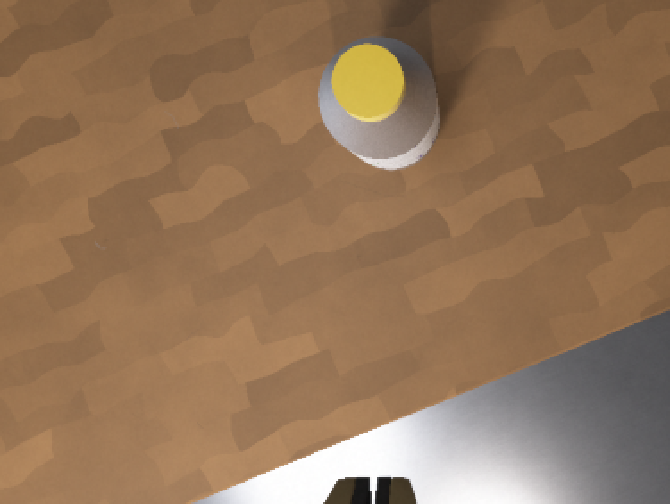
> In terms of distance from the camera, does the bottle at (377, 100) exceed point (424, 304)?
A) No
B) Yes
A)
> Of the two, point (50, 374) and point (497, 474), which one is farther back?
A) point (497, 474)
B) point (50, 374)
A)
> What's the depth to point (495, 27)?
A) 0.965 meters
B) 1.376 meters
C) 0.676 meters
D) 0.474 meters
D)
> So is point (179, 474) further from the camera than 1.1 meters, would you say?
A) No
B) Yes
A)
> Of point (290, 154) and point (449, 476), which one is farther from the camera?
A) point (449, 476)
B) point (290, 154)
A)
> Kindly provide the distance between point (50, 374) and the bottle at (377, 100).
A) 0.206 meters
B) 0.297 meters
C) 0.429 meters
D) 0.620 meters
B)
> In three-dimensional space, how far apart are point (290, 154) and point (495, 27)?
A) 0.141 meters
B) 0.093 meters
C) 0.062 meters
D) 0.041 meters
A)
